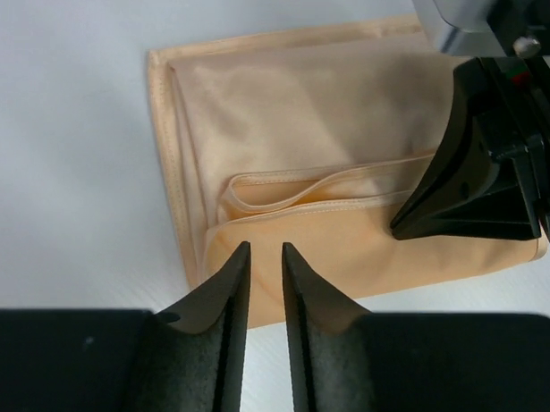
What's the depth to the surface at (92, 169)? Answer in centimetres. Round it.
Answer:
about 21cm
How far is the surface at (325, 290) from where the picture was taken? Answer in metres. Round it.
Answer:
about 0.10m
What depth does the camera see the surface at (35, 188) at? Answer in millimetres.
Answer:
about 202mm
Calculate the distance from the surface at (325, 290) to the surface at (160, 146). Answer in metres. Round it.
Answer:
about 0.16m
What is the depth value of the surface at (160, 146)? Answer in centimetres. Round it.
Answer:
about 21cm
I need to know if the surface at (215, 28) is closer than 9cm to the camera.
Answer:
no
